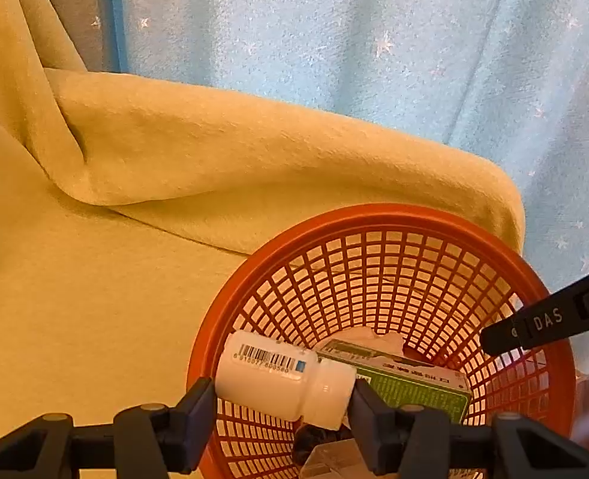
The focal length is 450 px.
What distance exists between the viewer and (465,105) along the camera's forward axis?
0.565m

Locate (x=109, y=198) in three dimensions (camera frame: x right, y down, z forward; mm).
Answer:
(-231, -55, 525)

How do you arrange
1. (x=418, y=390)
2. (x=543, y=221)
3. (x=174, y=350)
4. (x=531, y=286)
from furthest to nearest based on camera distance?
(x=543, y=221), (x=174, y=350), (x=418, y=390), (x=531, y=286)

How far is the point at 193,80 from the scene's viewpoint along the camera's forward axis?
551mm

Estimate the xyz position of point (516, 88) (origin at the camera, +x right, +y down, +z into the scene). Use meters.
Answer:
(0.290, -0.204, 0.513)

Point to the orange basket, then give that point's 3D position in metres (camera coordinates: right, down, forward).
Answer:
(379, 359), at (0.060, 0.083, 0.300)

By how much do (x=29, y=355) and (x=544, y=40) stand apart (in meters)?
0.691

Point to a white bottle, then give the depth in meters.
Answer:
[284,379], 0.132 meters

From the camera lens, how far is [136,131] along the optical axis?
468 mm

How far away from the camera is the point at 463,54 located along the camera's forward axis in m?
0.497

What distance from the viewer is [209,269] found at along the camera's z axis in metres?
0.505

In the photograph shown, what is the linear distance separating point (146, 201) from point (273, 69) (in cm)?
22.8

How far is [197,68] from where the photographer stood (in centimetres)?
53.9

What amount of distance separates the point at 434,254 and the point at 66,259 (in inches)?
16.43

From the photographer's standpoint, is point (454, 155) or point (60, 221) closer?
point (454, 155)

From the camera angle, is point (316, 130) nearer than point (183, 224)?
Yes

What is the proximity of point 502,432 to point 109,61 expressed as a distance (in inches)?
25.21

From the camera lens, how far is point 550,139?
21.26 inches

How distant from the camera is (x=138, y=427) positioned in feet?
0.285
